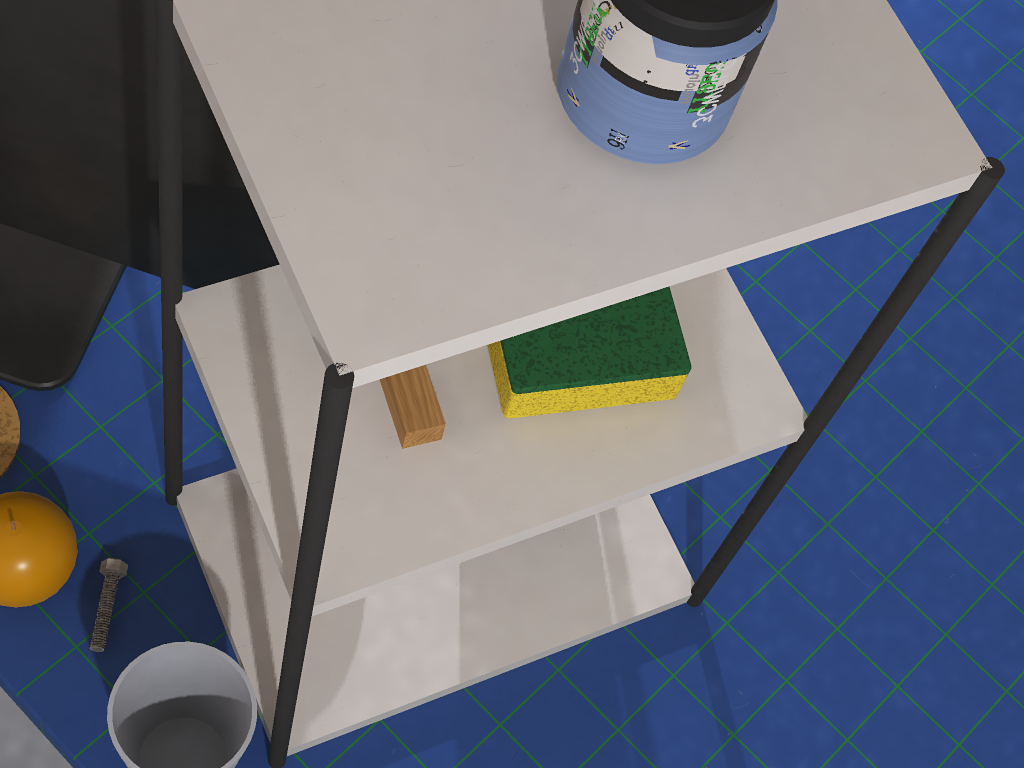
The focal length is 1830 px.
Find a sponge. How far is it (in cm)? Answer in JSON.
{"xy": [594, 359], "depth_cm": 100.7}
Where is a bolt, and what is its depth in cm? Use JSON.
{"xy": [106, 600], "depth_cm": 121.9}
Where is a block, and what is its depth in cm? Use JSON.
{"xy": [414, 407], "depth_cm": 99.6}
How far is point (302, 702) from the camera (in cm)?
120.4
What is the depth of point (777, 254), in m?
1.45
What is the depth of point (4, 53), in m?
1.09
